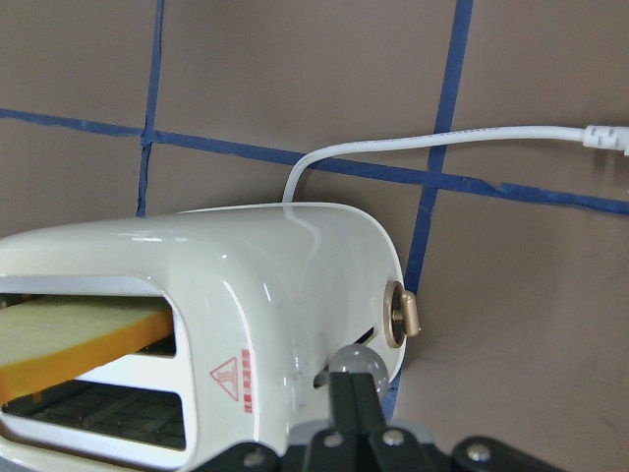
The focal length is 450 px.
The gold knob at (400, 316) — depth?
0.264 metres.
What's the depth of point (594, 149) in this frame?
0.258 metres.
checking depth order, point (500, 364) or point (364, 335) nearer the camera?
Point (364, 335).
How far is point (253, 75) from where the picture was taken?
0.344 metres.
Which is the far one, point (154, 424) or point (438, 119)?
Point (438, 119).
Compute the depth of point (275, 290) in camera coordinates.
0.172 metres.
